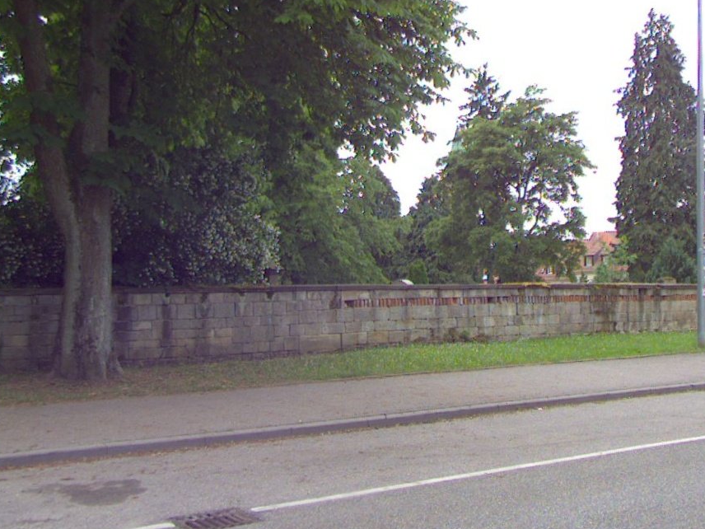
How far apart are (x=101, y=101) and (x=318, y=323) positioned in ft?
19.8

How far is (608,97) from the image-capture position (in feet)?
189

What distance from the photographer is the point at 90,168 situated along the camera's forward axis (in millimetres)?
11700

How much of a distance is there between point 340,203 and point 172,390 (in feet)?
106

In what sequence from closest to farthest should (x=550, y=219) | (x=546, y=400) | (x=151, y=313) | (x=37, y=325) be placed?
(x=546, y=400)
(x=37, y=325)
(x=151, y=313)
(x=550, y=219)

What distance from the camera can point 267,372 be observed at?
41.0 ft

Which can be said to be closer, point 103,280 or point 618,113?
point 103,280

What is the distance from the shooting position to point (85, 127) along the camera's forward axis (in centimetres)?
1219

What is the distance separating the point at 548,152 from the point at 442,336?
38.9 metres

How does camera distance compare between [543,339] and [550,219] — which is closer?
[543,339]

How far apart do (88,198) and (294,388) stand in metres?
4.20

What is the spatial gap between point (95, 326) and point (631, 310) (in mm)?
14930

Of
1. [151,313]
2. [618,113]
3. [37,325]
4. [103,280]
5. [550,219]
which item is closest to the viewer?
[103,280]

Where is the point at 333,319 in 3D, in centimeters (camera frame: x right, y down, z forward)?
(-38, 106, 1636)

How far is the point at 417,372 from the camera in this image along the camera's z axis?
1289 cm

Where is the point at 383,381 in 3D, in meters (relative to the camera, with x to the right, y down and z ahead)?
(0.44, 1.63, 11.72)

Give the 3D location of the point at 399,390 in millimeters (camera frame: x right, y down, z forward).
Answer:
(637, 1626, 10847)

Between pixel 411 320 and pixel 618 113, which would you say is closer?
pixel 411 320

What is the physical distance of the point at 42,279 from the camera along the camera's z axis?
14.4 metres

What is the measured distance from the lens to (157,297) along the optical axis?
570 inches

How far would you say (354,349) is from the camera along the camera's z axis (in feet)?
49.6

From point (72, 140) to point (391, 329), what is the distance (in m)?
7.81

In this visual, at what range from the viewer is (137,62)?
14537 mm
